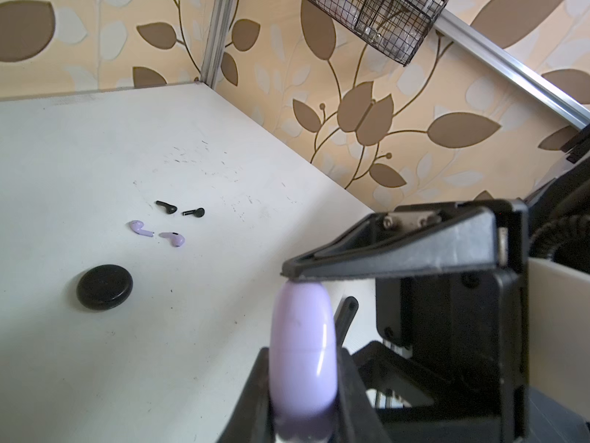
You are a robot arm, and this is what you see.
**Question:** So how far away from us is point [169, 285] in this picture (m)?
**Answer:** 0.325 metres

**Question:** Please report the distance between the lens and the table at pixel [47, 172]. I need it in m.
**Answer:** 0.356 metres

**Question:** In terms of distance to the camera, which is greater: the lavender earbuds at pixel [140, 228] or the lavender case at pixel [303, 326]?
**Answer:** the lavender earbuds

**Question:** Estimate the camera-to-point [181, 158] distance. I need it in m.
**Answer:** 0.493 metres

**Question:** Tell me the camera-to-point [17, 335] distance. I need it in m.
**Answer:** 0.237 metres

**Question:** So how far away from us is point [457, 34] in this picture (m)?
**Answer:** 0.505 metres

